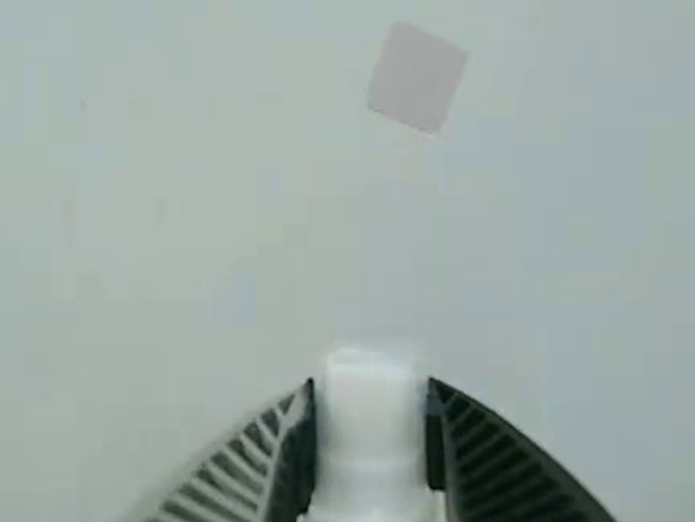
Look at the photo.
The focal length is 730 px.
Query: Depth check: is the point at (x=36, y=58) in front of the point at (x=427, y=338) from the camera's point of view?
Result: Yes
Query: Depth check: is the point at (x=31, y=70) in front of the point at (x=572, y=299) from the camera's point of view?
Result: Yes
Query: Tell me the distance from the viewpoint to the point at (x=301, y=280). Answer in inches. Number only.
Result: 20.4
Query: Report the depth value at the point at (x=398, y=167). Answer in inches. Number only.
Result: 19.8
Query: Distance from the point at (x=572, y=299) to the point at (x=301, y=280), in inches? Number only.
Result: 8.5
